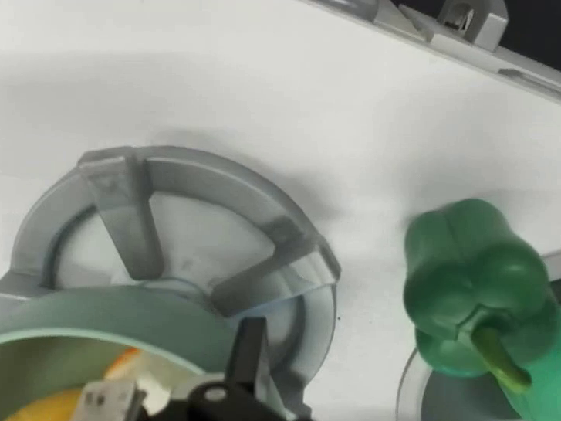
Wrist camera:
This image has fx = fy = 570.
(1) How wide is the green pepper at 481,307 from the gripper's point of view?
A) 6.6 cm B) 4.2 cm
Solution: B
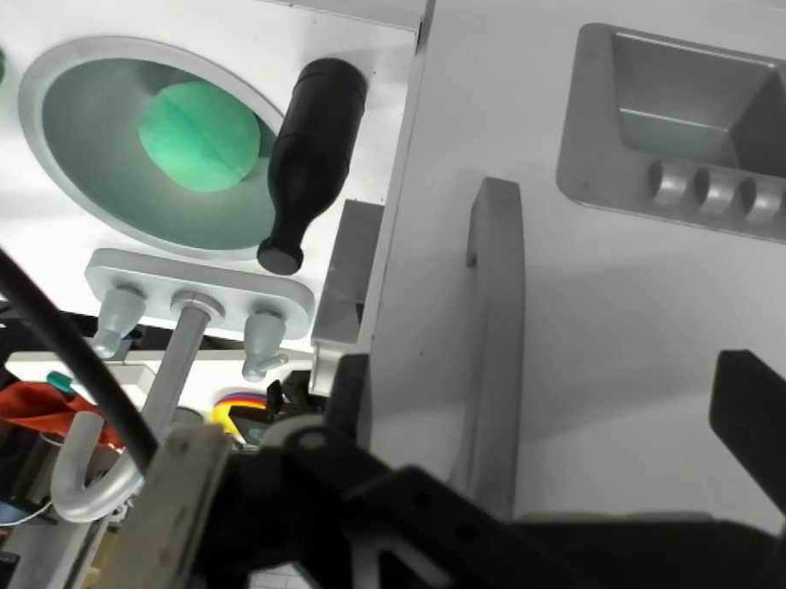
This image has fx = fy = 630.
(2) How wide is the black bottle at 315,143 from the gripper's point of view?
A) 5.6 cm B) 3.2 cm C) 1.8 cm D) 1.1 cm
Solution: B
